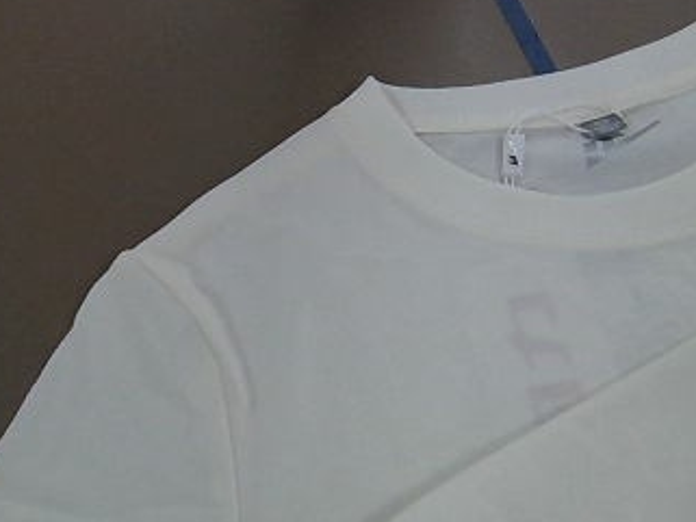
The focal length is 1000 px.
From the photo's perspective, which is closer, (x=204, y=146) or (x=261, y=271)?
(x=261, y=271)

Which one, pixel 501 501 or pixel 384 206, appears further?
pixel 384 206

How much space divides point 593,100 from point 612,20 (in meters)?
0.048

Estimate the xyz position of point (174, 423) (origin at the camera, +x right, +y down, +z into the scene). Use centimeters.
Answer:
(-6.1, 5.8, 35.1)

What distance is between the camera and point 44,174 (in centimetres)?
40.7

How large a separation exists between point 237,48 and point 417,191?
109 mm

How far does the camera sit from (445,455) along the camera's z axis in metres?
0.351

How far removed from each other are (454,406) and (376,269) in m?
0.062

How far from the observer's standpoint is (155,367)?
14.27 inches

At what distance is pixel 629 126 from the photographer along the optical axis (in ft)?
1.418

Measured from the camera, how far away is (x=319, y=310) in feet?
1.242

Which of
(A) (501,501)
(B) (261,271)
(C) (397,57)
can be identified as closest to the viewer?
(A) (501,501)

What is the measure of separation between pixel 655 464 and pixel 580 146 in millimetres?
137

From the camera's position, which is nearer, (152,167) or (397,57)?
(152,167)

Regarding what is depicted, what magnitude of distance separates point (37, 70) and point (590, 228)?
244 mm

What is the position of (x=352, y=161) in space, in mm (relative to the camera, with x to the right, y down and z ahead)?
(1, -41, 416)

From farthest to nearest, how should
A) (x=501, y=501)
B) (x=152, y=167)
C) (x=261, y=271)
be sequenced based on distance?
(x=152, y=167), (x=261, y=271), (x=501, y=501)

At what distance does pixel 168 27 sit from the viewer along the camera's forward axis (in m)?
0.453

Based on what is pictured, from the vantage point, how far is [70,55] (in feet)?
1.447

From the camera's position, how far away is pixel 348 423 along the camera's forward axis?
0.355 m

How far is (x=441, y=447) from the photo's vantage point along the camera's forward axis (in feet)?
1.156

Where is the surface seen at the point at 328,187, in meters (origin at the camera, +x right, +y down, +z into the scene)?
(-0.008, -0.030, 0.408)

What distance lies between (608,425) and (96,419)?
0.178m
